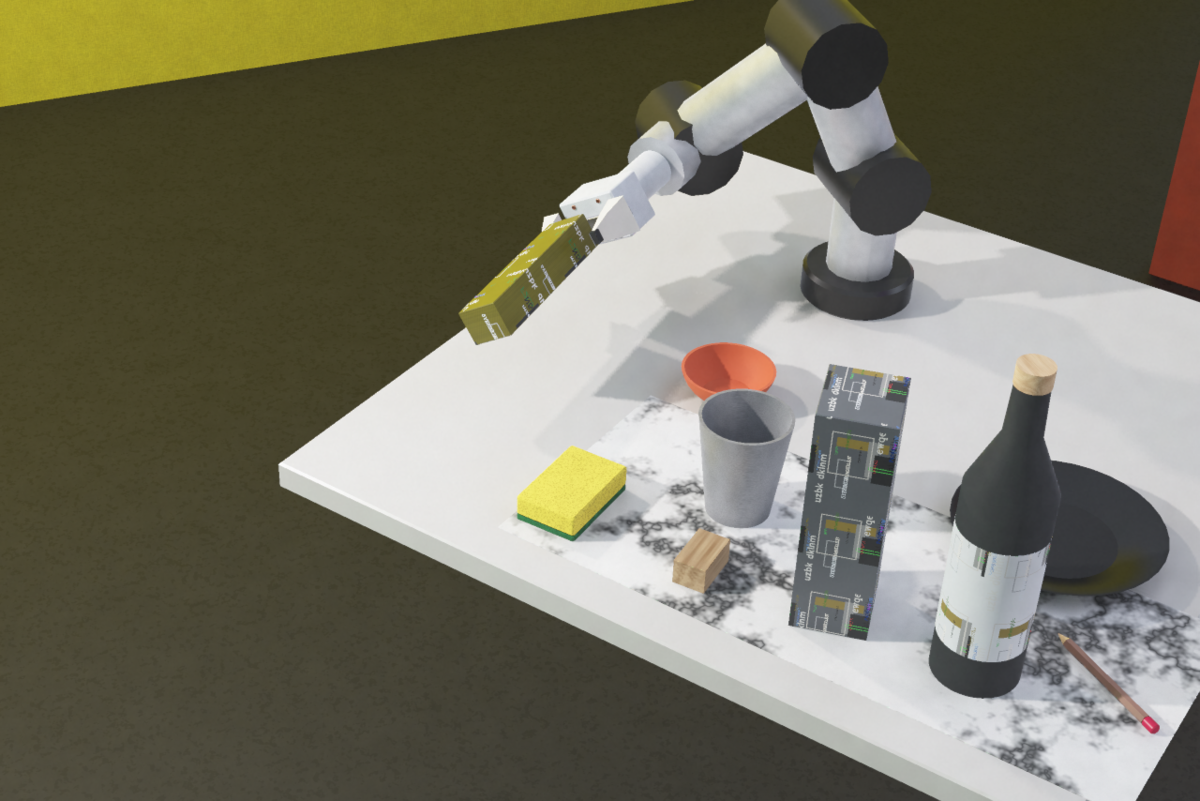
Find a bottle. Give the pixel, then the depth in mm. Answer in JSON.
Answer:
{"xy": [999, 546], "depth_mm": 1451}

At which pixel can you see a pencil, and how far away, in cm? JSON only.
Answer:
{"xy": [1110, 686], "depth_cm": 154.7}

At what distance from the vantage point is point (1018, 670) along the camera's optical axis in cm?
154.0

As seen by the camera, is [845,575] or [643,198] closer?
[845,575]

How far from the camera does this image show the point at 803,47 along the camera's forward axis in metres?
1.81

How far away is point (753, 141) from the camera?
13.915 feet

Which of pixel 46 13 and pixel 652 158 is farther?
pixel 46 13

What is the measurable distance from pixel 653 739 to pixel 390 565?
54.9 centimetres

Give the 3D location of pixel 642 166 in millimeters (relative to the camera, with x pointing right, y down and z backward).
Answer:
(44, -244, -1981)

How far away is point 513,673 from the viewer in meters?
2.81

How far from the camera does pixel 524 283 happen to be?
1812mm

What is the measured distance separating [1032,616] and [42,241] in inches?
107.35

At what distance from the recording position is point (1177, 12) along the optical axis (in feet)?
16.16

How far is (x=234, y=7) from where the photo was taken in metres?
4.34

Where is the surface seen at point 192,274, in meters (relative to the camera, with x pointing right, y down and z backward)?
(-0.792, -0.245, -3.691)

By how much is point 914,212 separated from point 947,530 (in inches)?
15.21

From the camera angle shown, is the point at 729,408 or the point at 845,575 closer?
the point at 845,575

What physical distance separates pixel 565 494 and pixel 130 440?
1.73 metres

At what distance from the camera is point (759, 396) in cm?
170.6
